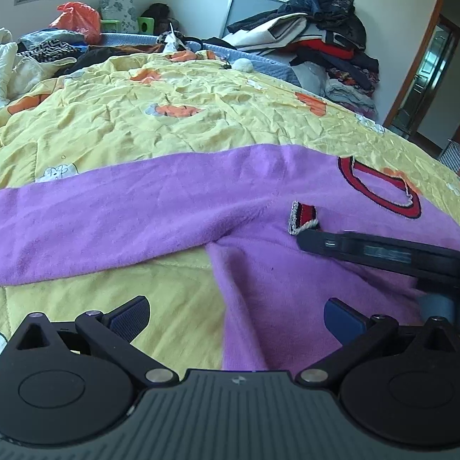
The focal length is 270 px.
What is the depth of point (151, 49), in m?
0.758
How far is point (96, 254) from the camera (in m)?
0.194
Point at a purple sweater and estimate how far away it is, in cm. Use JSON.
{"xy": [276, 268], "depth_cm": 22.7}
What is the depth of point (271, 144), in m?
0.358
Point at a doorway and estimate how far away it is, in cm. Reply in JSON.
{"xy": [432, 81], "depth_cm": 258.4}
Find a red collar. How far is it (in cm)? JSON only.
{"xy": [378, 191], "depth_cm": 36.2}
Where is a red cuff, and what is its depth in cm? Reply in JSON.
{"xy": [302, 217], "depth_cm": 26.2}
